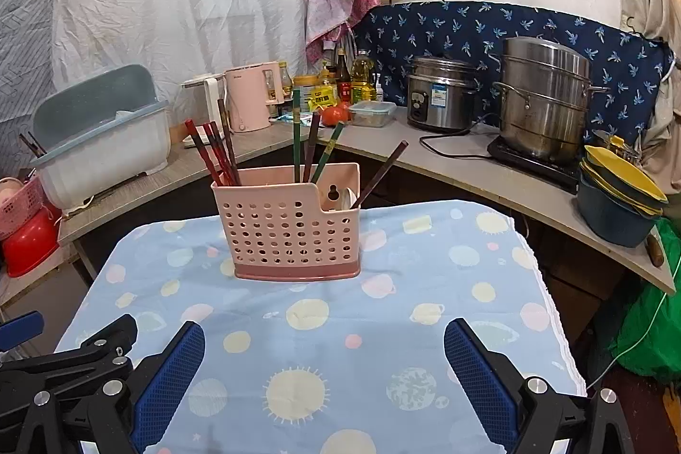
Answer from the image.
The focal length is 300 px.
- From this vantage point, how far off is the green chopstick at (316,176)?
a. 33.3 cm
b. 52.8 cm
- a. 33.3 cm
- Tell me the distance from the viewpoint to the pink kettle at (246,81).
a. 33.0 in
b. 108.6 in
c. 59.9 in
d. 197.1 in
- a. 33.0 in
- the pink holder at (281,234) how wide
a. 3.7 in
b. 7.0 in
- b. 7.0 in
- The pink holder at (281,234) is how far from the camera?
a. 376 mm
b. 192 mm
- a. 376 mm
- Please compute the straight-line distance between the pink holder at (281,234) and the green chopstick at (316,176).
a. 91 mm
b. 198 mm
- a. 91 mm
